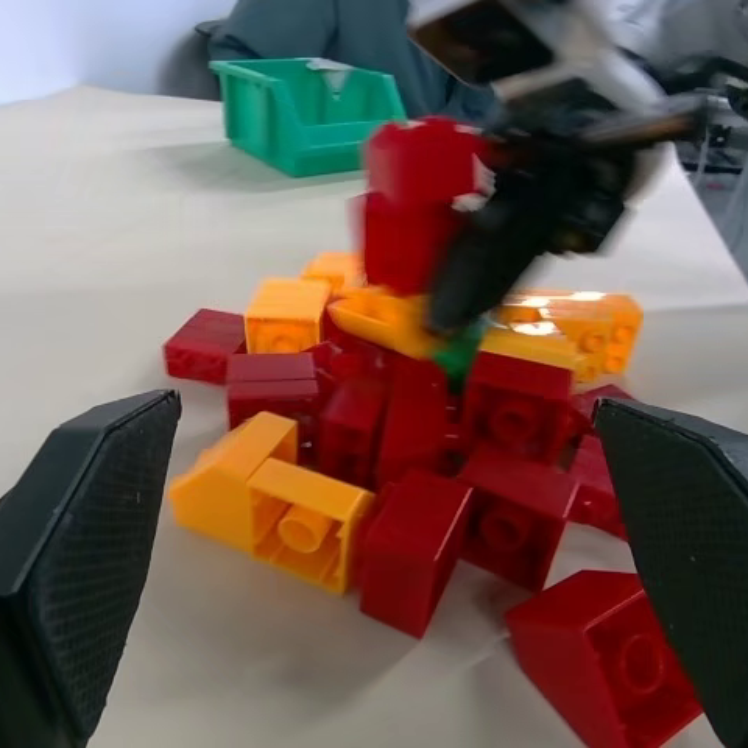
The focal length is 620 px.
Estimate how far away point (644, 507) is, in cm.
8.7
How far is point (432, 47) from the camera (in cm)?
21.0
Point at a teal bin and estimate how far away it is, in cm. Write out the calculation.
Location: (318, 112)
Opposite edges: (225, 119), (404, 113)
Apparent span = sqrt((404 - 225)^2 + (119 - 113)^2) = 179 px
Physical span: about 18.0 cm
Distance = focal length * physical span / apparent span = 620 * 18.0 / 179 = 62.3 cm
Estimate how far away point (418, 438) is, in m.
0.19
